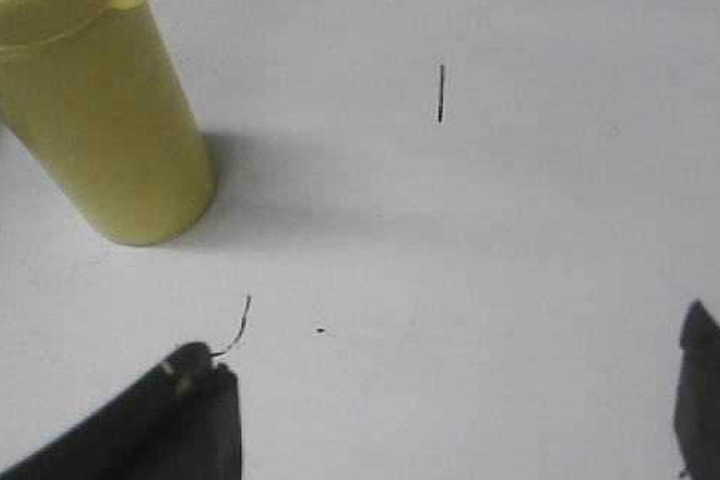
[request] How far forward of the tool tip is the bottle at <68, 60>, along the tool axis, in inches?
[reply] The bottle at <68, 60> is 5.1 inches ahead.
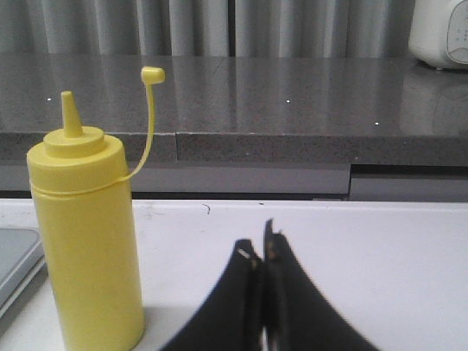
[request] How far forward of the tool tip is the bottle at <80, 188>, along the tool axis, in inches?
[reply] The bottle at <80, 188> is 5.8 inches ahead.
